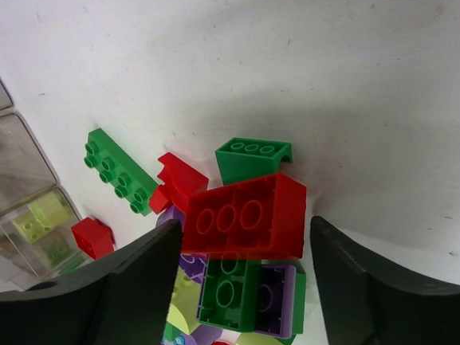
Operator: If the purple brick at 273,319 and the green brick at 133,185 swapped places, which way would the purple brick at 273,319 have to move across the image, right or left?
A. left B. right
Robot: A. left
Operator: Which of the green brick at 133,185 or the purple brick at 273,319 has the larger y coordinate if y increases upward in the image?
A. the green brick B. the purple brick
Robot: A. the green brick
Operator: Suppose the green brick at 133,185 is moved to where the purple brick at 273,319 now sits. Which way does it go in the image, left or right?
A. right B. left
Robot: A. right
